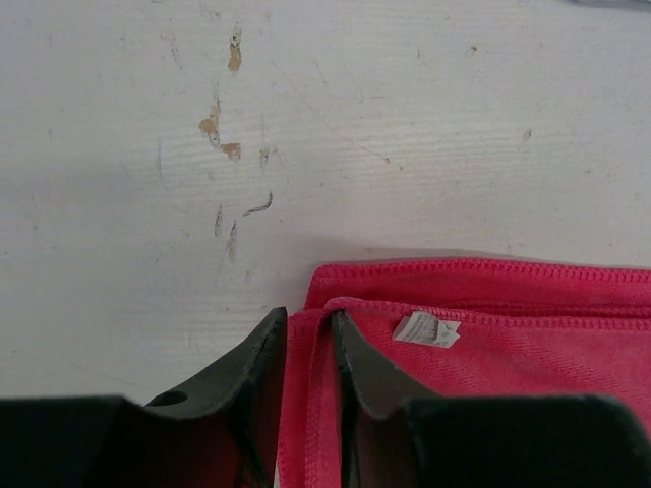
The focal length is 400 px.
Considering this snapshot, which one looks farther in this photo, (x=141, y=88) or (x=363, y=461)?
(x=141, y=88)

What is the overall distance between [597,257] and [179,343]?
8.24 inches

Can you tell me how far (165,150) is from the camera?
0.176 metres

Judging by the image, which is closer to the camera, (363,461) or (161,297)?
(363,461)

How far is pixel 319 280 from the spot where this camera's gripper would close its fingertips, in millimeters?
35

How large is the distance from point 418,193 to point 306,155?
0.055 meters

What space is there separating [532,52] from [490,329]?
0.127 metres

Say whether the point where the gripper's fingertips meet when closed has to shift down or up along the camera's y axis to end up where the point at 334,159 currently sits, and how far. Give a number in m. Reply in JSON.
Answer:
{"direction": "up", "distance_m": 0.064}

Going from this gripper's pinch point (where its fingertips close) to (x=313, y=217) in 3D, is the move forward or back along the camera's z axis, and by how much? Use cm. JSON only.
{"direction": "forward", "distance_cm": 3.6}

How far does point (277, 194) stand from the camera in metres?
0.182

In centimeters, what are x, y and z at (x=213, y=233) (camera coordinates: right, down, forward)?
(-5.5, -0.7, 18.3)

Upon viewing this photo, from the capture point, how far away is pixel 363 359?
0.313 feet

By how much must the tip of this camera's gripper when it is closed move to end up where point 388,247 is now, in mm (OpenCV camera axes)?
(35, -24, 40)

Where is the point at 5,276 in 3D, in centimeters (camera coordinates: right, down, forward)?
(-15.2, 1.3, 18.2)

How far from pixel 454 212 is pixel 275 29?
0.114 meters

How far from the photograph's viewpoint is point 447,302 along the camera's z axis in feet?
0.615

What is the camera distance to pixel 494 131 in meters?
0.181

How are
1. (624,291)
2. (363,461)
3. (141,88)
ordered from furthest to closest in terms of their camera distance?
(624,291) → (141,88) → (363,461)

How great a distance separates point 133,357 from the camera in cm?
19.2

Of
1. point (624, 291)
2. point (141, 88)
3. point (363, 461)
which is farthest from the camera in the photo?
point (624, 291)

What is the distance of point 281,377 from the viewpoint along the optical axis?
8.5 centimetres

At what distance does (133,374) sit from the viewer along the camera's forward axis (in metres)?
0.193

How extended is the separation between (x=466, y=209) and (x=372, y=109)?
6.4 centimetres

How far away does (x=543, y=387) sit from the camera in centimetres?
18.9

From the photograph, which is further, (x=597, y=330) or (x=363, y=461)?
(x=597, y=330)

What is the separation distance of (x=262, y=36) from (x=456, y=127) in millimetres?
94

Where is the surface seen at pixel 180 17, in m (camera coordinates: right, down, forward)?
(-0.065, -0.098, 0.167)
